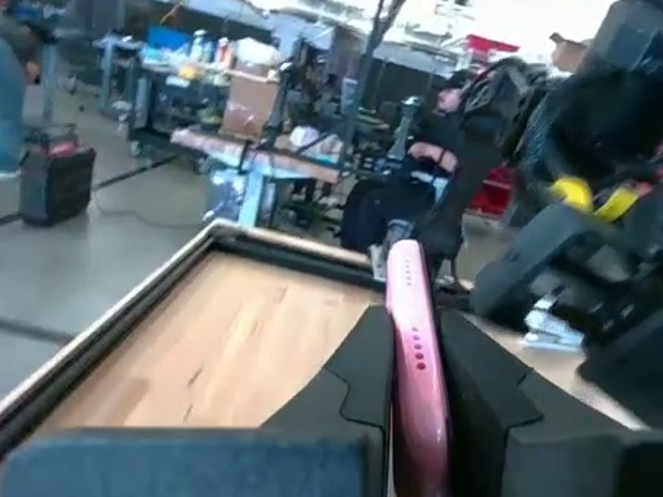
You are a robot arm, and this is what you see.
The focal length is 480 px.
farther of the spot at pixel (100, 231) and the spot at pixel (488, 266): The spot at pixel (100, 231).
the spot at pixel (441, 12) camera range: 168.6 inches.
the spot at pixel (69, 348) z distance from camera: 18.1 inches.
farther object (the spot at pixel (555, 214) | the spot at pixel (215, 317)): The spot at pixel (215, 317).
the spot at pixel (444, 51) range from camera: 171.8 inches.
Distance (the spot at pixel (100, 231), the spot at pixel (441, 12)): 137.1 inches.
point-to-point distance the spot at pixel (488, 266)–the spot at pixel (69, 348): 16.7 inches.
